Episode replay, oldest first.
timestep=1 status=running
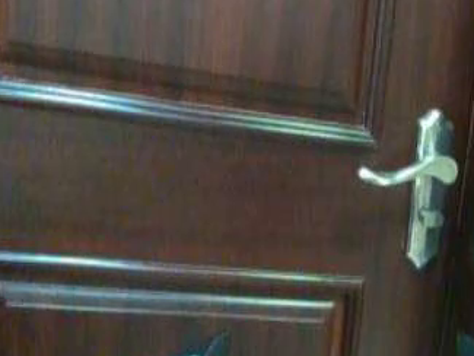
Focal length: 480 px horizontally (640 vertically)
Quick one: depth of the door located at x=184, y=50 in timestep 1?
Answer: 0.561 meters
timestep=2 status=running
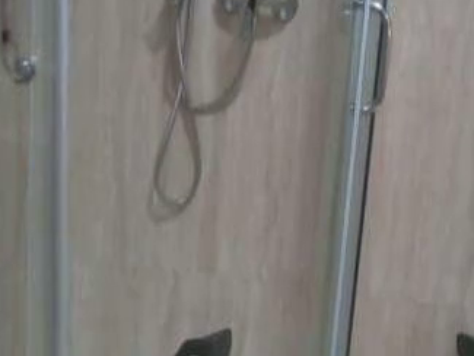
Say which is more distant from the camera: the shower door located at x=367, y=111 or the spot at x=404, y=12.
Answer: the spot at x=404, y=12
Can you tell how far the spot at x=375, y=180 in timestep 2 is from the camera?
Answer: 1.325 meters
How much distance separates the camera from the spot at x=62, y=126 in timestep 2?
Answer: 0.573 meters
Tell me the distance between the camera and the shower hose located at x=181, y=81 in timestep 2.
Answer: 1.354 meters
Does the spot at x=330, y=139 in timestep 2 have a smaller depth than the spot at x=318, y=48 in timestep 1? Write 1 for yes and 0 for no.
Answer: 0
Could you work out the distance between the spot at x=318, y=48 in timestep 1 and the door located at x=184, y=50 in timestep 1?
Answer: 0.155 meters
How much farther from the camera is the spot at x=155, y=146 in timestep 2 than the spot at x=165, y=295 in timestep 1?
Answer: 0.784 meters
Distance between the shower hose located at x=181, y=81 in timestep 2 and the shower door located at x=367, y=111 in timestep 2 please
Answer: 0.612 meters
